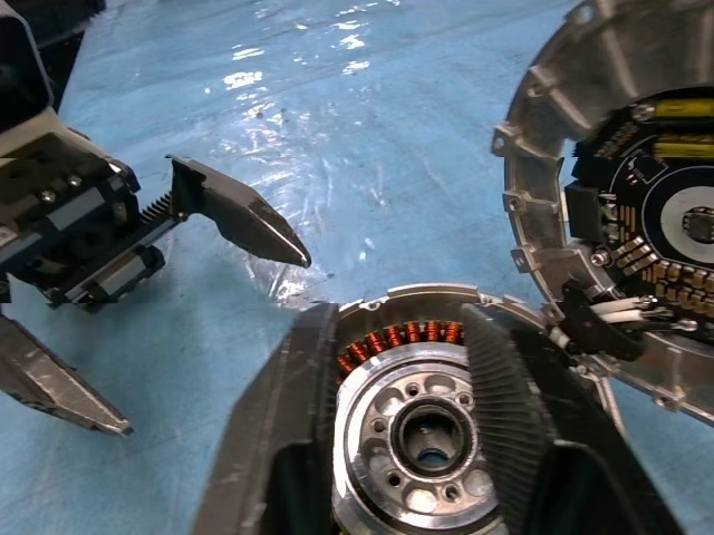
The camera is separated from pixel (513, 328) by 82 millimetres.
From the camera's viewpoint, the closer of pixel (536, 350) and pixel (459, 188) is pixel (536, 350).
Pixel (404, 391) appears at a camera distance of 127 millimetres.
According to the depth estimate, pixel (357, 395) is 129 millimetres from the camera.
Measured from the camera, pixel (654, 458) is 126 millimetres away.
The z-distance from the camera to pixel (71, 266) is 172 millimetres.
